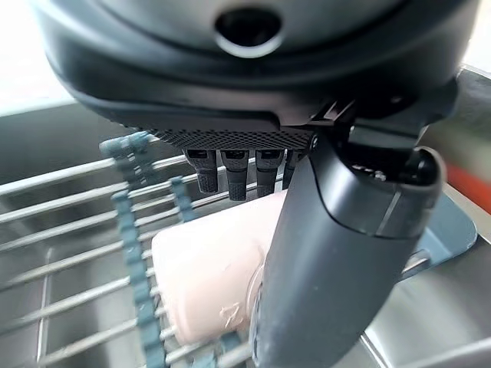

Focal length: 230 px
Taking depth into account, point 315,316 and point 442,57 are 7.5 centimeters apart.
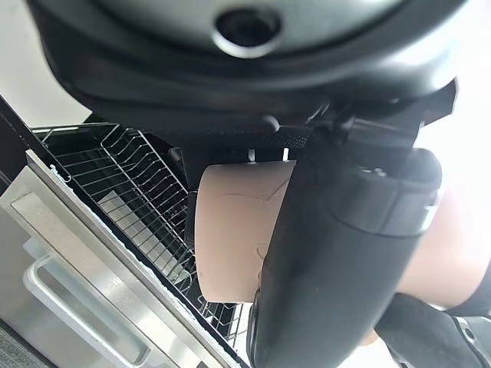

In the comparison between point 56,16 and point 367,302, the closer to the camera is point 56,16.
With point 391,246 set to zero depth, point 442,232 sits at 2.5 centimeters.
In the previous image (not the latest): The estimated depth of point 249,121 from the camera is 6.3 centimeters.
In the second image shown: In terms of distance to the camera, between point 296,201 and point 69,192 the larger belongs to point 69,192.
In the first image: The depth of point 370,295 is 6.7 centimeters.
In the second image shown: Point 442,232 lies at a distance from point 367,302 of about 4.6 centimeters.
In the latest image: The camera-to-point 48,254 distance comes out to 27.2 centimeters.
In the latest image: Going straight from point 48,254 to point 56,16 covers 33.0 centimeters.
